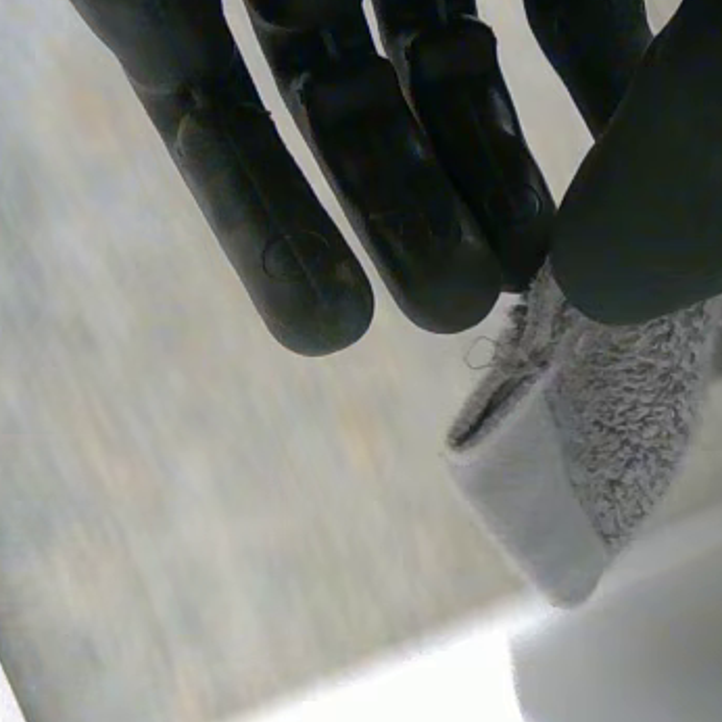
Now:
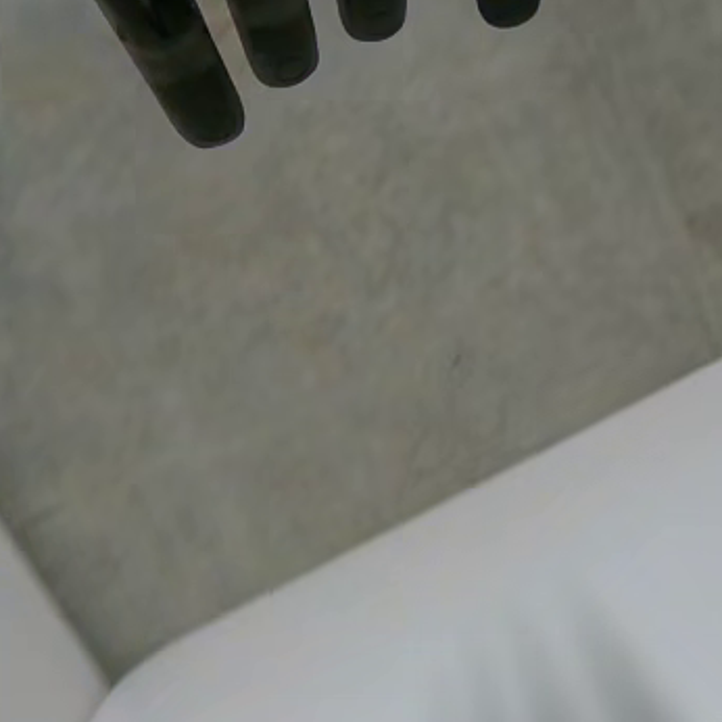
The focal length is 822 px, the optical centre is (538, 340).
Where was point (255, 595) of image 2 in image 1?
[260, 714]
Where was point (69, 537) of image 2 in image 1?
[51, 625]
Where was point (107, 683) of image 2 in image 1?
out of view
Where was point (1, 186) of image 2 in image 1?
[39, 211]
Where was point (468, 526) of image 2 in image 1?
[530, 653]
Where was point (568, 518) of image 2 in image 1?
[661, 654]
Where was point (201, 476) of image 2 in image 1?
[216, 565]
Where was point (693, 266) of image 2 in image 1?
out of view
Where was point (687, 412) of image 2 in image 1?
out of view
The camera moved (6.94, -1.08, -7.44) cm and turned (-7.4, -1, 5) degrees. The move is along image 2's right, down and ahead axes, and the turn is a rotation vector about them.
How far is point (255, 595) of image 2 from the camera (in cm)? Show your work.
In image 1: (260, 714)
Lens distortion: small
Without the rotation = (260, 714) rotated by (7.4, 1, -5) degrees = (316, 611)
Shift in x = 316 - 255 = 61 px
Pixels from centre = 316 - 538 = -222 px
Depth = (focal length × move right - pixels from centre × move ahead) / shift = (822 × 6.94 - (-222) × (-7.44)) / 61 = (5704.68 - 1651.68) / 61 = 4053 / 61 = 66.4 cm
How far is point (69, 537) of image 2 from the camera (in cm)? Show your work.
In image 1: (51, 625)
Lens distortion: small
Without the rotation = (51, 625) rotated by (7.4, 1, -5) degrees = (109, 547)
Shift in x = 109 - 69 = 40 px
Pixels from centre = 109 - 538 = -429 px
Depth = (focal length × move right - pixels from centre × move ahead) / shift = (822 × 6.94 - (-429) × (-7.44)) / 40 = (5704.68 - 3191.76) / 40 = 2512.92 / 40 = 62.8 cm
